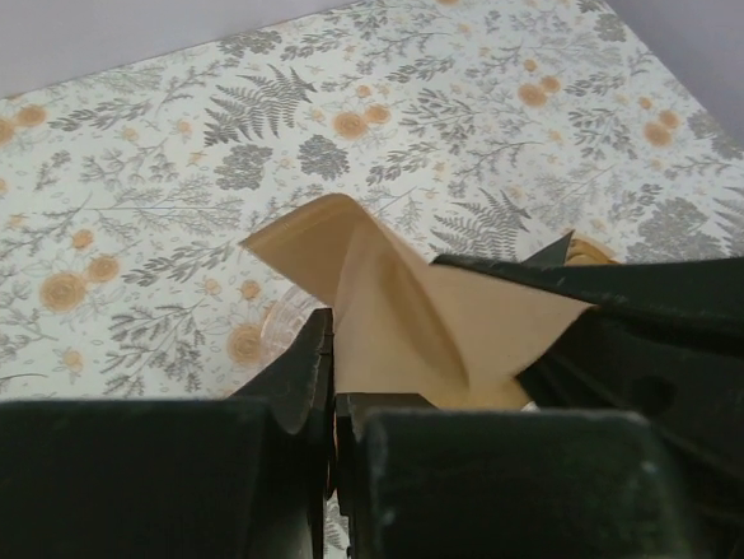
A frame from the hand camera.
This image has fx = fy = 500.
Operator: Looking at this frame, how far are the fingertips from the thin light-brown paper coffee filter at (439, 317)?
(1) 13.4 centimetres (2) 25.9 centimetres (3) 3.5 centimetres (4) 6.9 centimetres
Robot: (3) 3.5 centimetres
